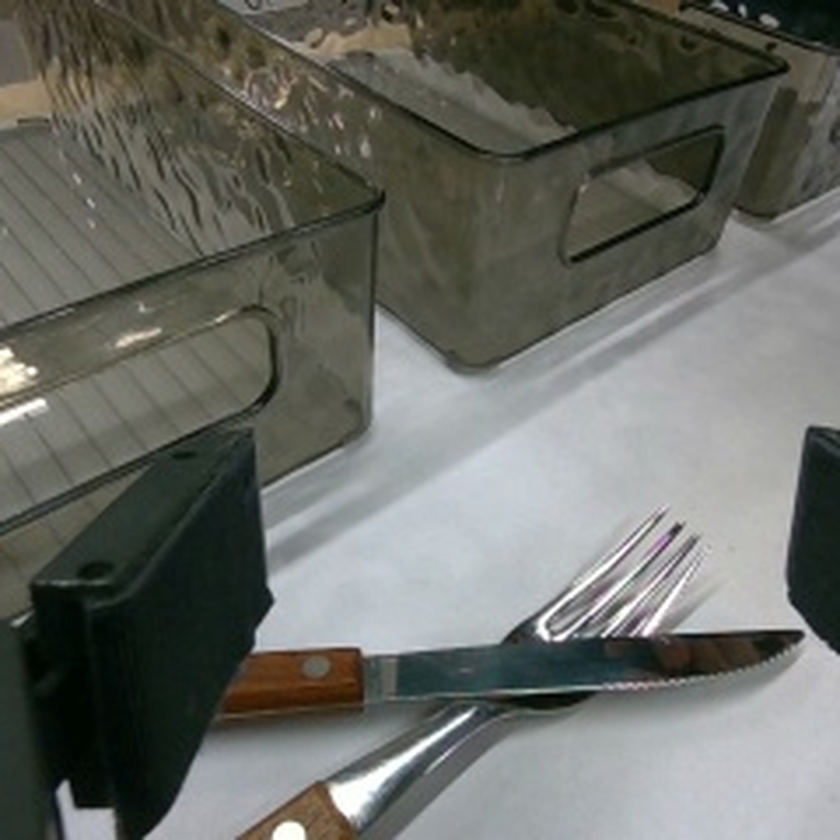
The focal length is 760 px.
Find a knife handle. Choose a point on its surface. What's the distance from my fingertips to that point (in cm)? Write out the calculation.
Where the fingertips would meet: at (533, 471), depth ≈ 11.4 cm
Knife handle: at (292, 680), depth ≈ 16.0 cm
Ahead = object depth − fingertip depth = 16.0 − 11.4 = 4.6 cm
Right of the fingertips ≈ -4.7 cm
Down from the fingertips ≈ 4.7 cm
Straight-line distance = √(ahead² + right² + down²) = √(4.6² + (-4.7)² + 4.7²) = 8.1 cm
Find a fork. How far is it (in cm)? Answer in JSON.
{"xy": [614, 603], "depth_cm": 19.4}
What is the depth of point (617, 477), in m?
0.226
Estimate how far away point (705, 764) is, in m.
0.167
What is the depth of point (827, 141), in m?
0.334
